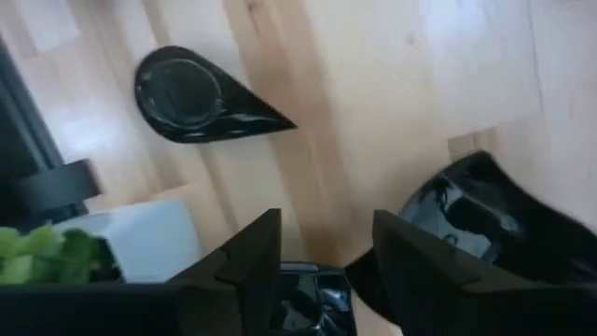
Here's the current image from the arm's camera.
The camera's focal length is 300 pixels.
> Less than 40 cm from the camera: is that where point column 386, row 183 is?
Yes
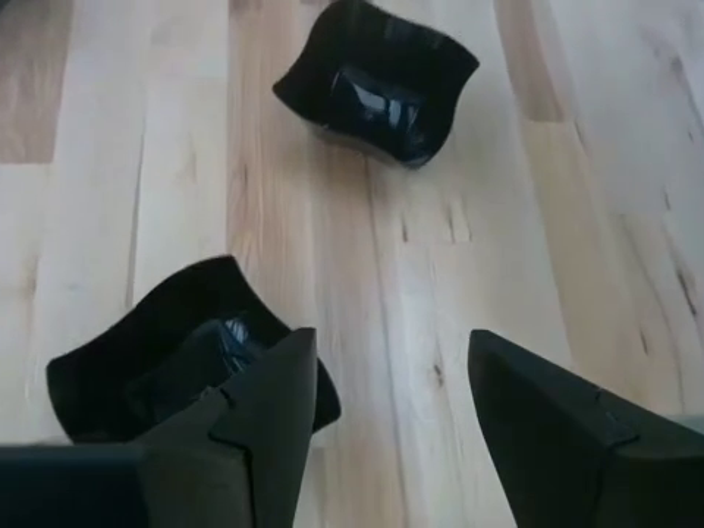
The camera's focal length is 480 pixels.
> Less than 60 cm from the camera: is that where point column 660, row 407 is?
Yes
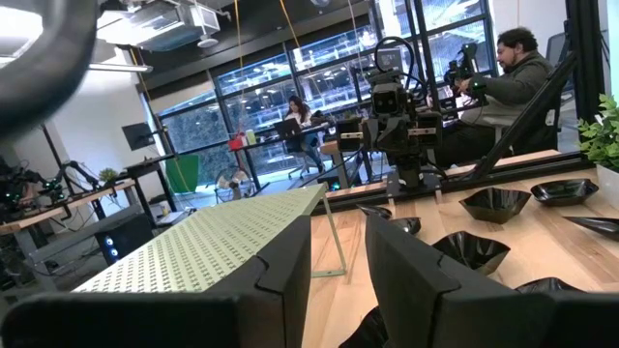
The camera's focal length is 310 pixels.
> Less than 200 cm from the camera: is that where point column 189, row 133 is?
No
